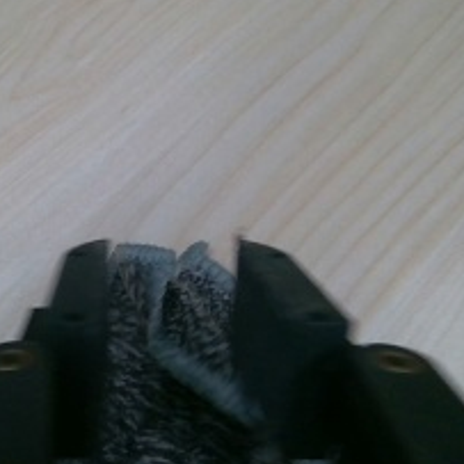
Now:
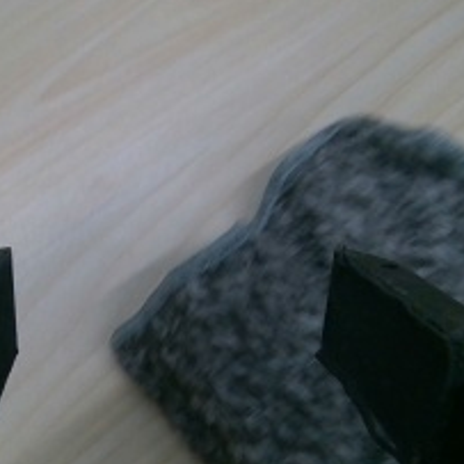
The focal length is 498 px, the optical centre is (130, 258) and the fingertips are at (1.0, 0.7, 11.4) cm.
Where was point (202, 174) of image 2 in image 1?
[24, 302]
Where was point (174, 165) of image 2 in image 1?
out of view
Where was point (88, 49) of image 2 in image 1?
out of view
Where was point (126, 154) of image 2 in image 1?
out of view
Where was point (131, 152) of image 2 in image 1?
out of view
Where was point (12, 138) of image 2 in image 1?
out of view
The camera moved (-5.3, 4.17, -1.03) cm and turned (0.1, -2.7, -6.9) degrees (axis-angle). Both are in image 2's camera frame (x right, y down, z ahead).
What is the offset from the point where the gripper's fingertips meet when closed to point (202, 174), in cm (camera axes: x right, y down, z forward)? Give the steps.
In image 1: (24, 302)
Lens distortion: small
Without the rotation = (24, 302) rotated by (-0.1, 2.7, 6.9) degrees = (44, 291)
Shift in x = 44 - 202 = -158 px
Pixels from centre = 44 - 130 = -86 px
Depth = (focal length × move right - pixels from centre × move ahead) / shift = (498 × (-5.3) - (-86) × (-1.03)) / (-158) = (-2639.4 - 88.58) / (-158) = -2727.98 / (-158) = 17.3 cm
Right of the camera = (x - centre x) × depth / focal length = (202 - 130) × 17.3 / 498 = 2.5 cm
Down from the camera = (y - centre y) × depth / focal length = (174 - 258) × 17.3 / 498 = -2.9 cm
From the fingertips = (right, down, depth) - fingertips = (2.5, -2.9, 17.3) - (1.0, 0.7, 11.4) = (1.5, -3.6, 5.9) cm
Between the fingers? no
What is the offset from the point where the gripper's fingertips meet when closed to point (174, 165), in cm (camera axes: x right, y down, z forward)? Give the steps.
In image 1: out of view, so can't triangulate
Depth ≈ 17.3 cm
Right of the camera = (x - centre x) × depth / focal length = (174 - 130) × 17.3 / 498 = 1.5 cm
Down from the camera = (y - centre y) × depth / focal length = (165 - 258) × 17.3 / 498 = -3.2 cm
From the fingertips = (right, down, depth) - fingertips = (1.5, -3.2, 17.3) - (1.0, 0.7, 11.4) = (0.5, -3.9, 5.9) cm
Between the fingers? no
